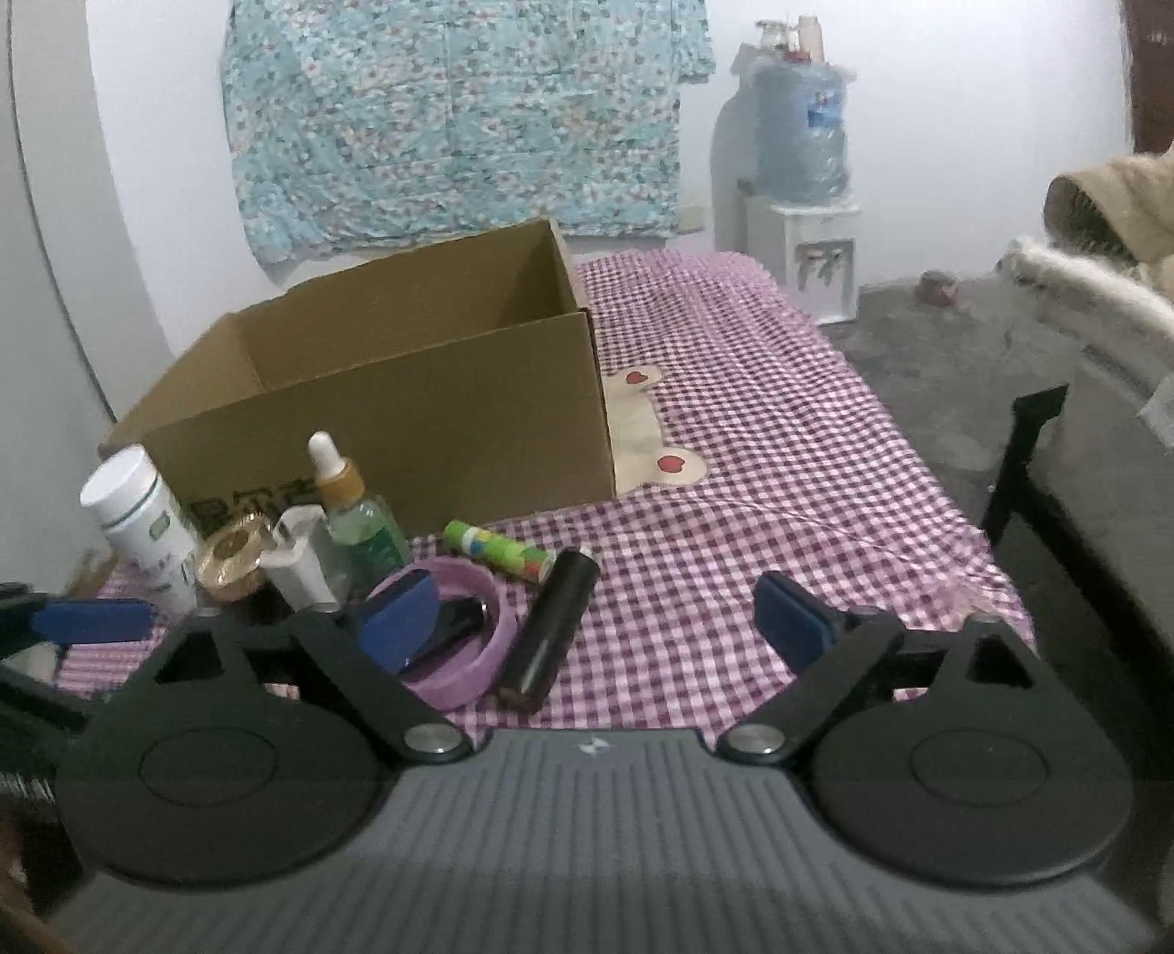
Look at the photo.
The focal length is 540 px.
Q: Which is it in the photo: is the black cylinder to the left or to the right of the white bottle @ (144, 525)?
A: right
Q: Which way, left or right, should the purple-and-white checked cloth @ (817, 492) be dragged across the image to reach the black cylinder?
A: left
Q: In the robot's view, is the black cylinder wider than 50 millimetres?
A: No
